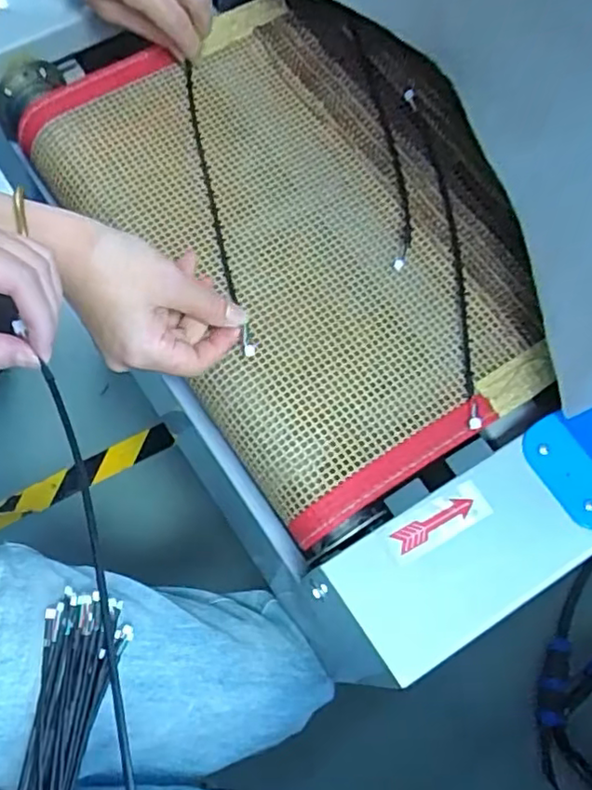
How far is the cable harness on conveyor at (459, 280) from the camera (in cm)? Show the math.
Opposite edges: (413, 87), (481, 427)
Real span ≈ 25.3 cm
Apparent span = √((481 − 413)² + (427 − 87)²) = 347 px
Focal length ≈ 630 px
Distance from the camera = focal length × real span / apparent span = 630 × 25.3 / 347 = 45.9 cm
